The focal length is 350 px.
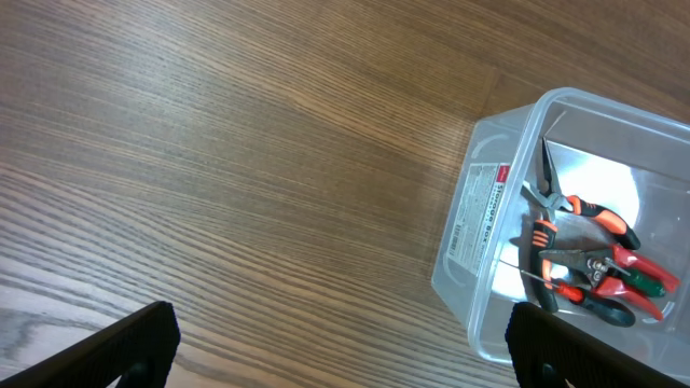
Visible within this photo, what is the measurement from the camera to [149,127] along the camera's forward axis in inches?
10.75

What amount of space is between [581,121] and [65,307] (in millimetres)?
481

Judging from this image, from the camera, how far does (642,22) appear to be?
326 mm

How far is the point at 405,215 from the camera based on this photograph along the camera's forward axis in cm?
31.3

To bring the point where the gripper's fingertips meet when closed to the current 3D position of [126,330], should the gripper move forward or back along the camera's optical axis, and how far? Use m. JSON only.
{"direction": "back", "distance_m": 0.021}

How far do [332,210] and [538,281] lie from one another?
0.204 metres

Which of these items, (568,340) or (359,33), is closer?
(568,340)

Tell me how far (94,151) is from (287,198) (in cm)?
15.3

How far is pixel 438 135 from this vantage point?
1.014 ft

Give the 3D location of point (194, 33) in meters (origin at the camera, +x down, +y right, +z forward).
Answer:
(-0.126, -0.118, 0.270)

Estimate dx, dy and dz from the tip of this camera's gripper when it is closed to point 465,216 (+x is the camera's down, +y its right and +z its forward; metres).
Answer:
(-0.017, 0.097, 0.185)

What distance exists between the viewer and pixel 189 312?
0.969 feet

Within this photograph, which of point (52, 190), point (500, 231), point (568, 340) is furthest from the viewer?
point (52, 190)

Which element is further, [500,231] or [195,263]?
[195,263]

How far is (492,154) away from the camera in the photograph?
259mm

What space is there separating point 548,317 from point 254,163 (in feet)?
0.811

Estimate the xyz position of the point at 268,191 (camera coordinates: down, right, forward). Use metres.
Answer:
(-0.004, -0.064, 0.293)

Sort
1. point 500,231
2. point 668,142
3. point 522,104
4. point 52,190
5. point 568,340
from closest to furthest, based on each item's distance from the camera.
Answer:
point 568,340, point 500,231, point 52,190, point 522,104, point 668,142

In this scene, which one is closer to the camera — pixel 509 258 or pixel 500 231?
pixel 500 231

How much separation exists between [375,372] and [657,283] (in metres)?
0.292

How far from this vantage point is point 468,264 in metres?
0.253

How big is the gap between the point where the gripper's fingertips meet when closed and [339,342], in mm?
245

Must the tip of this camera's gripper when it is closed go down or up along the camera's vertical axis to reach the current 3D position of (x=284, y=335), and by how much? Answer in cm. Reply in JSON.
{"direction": "down", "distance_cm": 9.1}

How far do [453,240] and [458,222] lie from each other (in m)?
0.016

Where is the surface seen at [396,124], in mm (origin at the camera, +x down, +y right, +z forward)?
(-61, 43, 303)

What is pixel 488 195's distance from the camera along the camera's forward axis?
0.248 m

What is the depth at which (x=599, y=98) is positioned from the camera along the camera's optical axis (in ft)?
0.702
